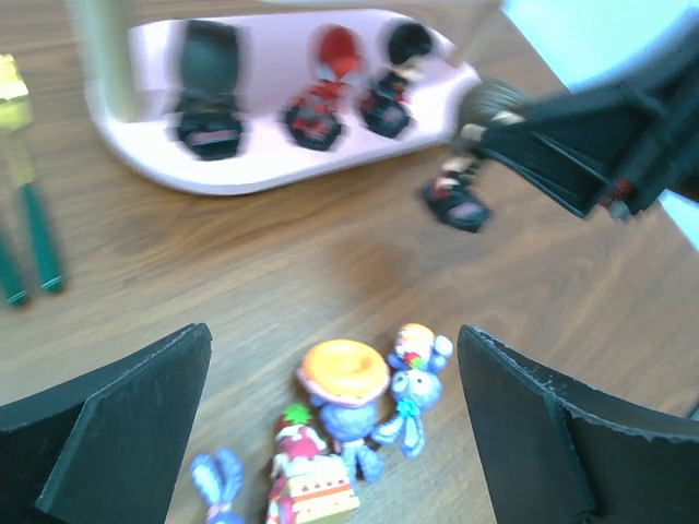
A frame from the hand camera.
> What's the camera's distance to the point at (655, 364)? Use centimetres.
It's about 44.1 cm away.
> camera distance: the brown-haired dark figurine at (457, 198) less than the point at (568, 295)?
Yes.
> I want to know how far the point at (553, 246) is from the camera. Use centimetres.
Close to 46.2 cm.
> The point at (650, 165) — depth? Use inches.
Looks like 8.7 in.
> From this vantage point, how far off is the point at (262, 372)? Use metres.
The point at (262, 372) sits about 0.301 m away.
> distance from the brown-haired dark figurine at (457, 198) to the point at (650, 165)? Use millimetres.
About 116 mm apart.
